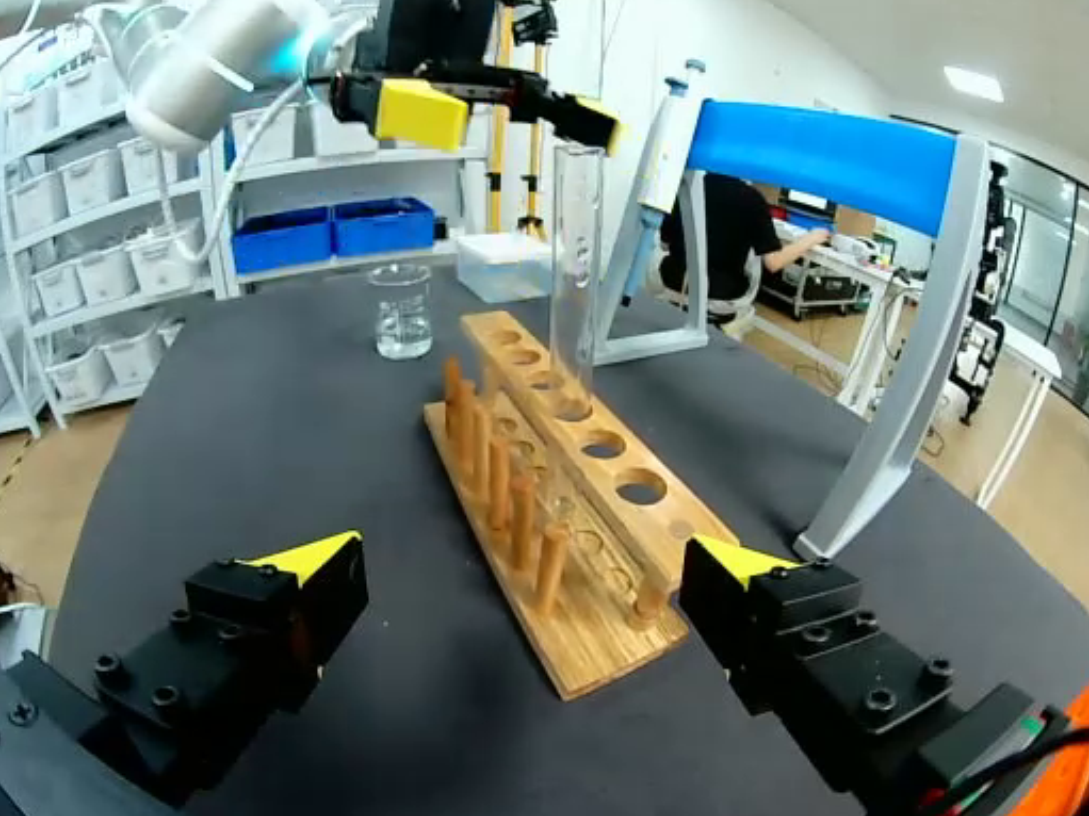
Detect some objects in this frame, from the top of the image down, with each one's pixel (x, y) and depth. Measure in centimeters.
1. white storage bin: [331, 137]; 139.6 cm
2. white storage bin: [275, 143]; 137.5 cm
3. blue plastic bin: [391, 224]; 165.0 cm
4. blue plastic bin: [295, 235]; 150.6 cm
5. white storage bin: [158, 267]; 126.7 cm
6. clear glass beaker: [403, 329]; 42.8 cm
7. wooden test tube rack: [582, 529]; 24.4 cm

